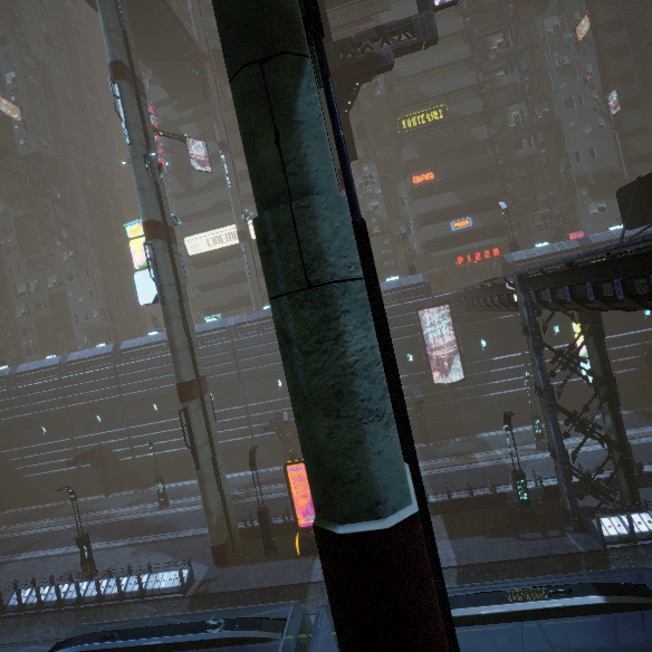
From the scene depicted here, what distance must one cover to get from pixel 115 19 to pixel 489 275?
3949cm

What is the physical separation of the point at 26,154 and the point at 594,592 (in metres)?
66.6

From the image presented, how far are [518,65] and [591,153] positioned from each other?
41.1 ft

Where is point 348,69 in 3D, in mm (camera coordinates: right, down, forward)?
(1213, -13625, 18671)

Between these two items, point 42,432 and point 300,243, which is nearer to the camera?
point 300,243

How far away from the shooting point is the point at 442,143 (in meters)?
38.4

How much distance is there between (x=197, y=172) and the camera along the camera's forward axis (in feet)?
145

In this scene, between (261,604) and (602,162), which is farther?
(602,162)

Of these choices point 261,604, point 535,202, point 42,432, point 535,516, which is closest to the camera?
point 261,604

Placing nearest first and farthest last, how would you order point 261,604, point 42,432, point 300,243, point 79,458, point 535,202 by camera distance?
point 300,243, point 261,604, point 79,458, point 42,432, point 535,202

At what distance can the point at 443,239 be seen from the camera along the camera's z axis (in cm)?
3913

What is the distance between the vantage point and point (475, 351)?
2982 centimetres

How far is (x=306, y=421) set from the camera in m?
2.73

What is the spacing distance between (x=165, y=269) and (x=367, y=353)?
63.7ft

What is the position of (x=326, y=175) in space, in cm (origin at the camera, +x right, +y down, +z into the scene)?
(0, -115, 269)

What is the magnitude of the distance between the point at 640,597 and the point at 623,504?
11.5 meters

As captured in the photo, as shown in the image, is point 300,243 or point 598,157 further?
point 598,157

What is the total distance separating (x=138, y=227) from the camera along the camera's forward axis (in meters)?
20.2

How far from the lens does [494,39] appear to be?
40127mm

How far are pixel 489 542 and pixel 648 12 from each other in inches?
2103

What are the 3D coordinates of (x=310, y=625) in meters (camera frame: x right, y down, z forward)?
(-0.63, 12.34, 15.02)

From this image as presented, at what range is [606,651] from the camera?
26.9 feet

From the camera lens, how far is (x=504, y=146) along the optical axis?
40.5 metres
